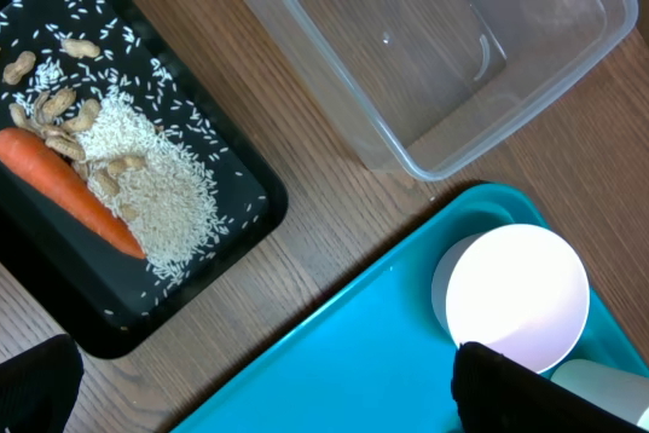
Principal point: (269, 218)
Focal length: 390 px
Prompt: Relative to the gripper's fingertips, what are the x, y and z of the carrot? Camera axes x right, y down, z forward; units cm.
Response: (-16.9, -7.5, 18.4)

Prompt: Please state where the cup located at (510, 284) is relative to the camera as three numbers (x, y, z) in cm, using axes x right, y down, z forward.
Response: (20.7, 5.7, 33.3)

